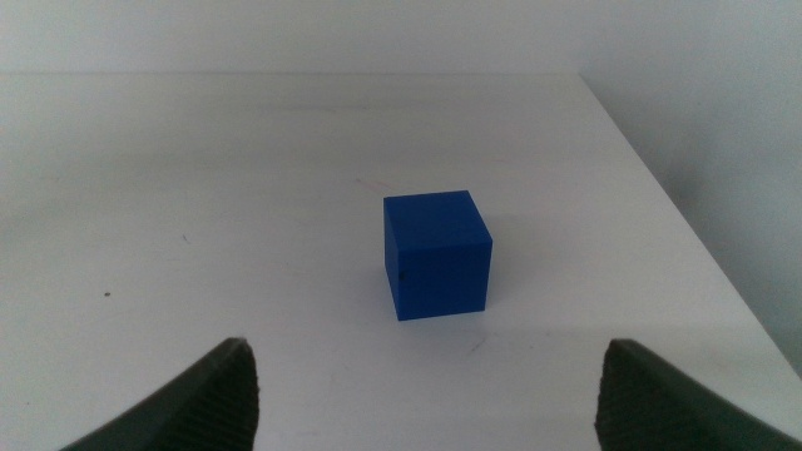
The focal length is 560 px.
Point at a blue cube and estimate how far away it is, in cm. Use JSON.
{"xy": [439, 242], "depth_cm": 28.8}
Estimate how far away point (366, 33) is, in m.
0.60
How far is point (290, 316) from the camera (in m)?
0.32
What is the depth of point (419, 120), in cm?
52.8
